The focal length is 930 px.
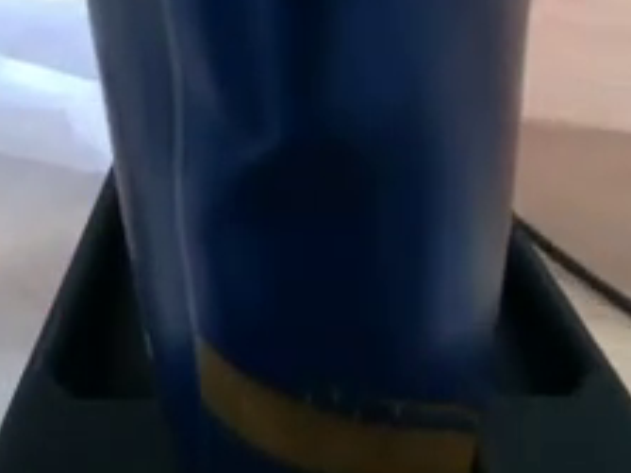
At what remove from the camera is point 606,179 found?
1.409ft

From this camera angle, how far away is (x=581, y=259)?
0.383 m

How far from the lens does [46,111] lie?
29.3cm

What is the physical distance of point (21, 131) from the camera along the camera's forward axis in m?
0.293

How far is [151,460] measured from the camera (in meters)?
0.075

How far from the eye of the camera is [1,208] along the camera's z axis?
319 mm

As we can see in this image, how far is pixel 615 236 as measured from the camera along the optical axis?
1.298ft
